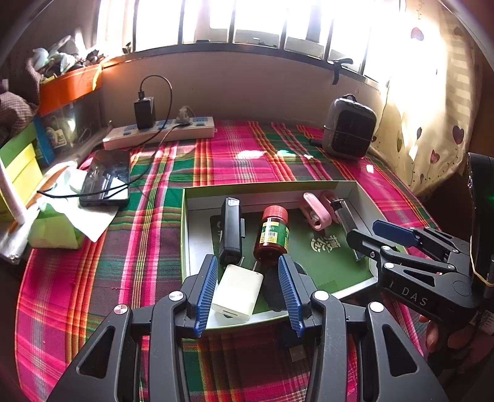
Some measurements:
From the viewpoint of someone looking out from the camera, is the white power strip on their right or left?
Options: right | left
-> left
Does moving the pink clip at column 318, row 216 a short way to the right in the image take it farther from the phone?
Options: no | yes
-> yes
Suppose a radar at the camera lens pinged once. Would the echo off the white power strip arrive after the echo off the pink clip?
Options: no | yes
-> yes
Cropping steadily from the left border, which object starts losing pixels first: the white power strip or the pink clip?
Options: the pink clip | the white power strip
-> the white power strip
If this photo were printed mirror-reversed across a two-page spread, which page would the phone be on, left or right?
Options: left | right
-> right
